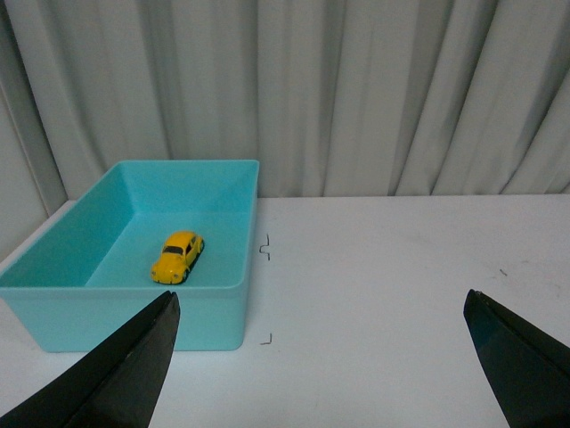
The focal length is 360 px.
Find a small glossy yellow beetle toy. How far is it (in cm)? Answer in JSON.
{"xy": [176, 255], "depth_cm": 45.6}
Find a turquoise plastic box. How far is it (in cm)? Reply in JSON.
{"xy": [215, 312], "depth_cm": 34.0}
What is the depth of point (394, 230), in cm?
60.2
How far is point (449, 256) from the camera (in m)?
0.538
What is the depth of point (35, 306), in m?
0.336
